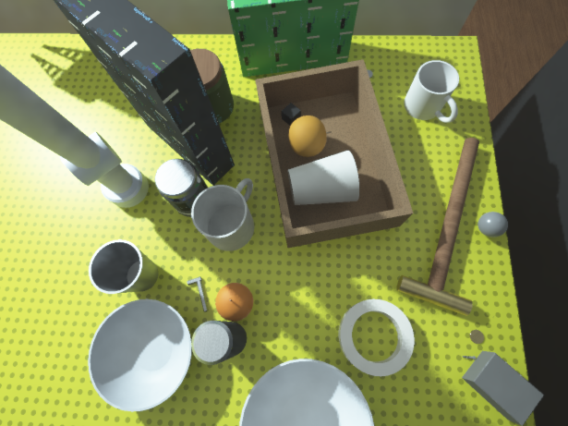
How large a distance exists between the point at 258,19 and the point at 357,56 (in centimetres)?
23.8

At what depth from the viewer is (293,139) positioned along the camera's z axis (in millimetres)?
601

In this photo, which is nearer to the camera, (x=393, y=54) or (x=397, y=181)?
(x=397, y=181)

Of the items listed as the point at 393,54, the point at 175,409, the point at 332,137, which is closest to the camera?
the point at 175,409

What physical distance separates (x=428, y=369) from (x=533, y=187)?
22.31 inches

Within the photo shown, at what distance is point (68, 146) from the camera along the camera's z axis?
0.434 m

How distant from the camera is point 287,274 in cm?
58.5

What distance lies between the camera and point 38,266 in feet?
1.988

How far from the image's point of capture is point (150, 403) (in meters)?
0.492

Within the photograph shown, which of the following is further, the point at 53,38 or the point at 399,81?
the point at 53,38

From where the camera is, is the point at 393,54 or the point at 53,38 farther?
the point at 53,38

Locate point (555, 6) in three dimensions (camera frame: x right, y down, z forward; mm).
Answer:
(1234, -940, 1582)

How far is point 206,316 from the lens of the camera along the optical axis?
568 millimetres

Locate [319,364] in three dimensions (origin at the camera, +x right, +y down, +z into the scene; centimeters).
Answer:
(5.0, 21.8, 49.3)

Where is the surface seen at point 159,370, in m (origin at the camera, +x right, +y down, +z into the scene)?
(-0.198, 0.249, 0.541)

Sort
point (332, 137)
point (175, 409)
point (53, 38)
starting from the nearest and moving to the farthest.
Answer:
point (175, 409) → point (332, 137) → point (53, 38)

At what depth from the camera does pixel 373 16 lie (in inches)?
31.76

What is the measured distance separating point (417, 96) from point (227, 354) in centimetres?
53.4

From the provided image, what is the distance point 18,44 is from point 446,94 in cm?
90.9

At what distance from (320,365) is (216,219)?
29.7cm

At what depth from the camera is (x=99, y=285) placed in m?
0.505

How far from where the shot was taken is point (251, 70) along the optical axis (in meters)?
0.702

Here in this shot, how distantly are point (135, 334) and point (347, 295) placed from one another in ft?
1.164
